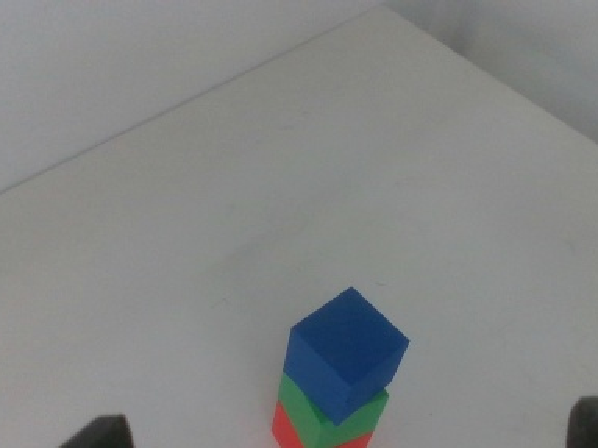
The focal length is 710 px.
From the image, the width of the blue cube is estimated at 7 cm.
